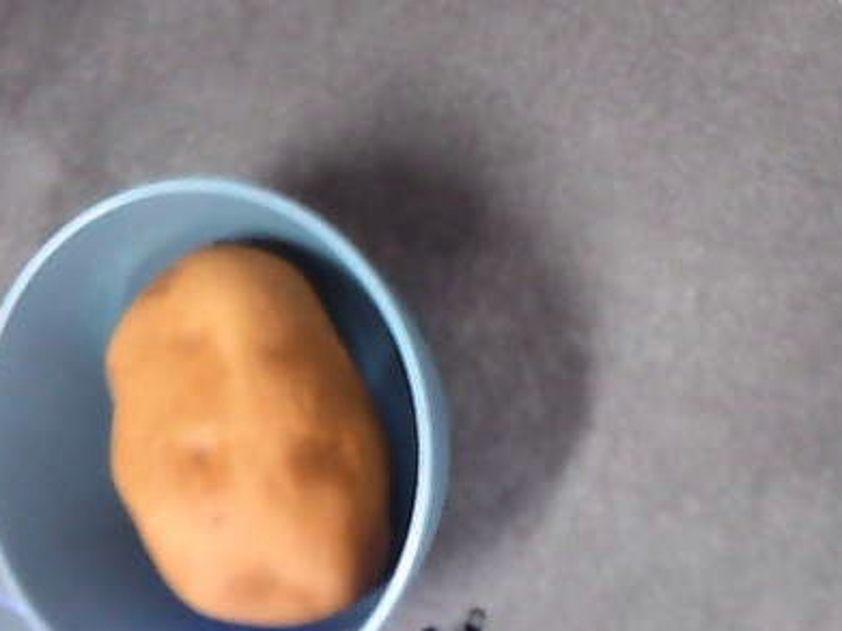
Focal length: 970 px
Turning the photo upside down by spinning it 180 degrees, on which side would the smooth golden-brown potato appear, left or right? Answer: right
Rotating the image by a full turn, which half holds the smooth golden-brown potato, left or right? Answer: left
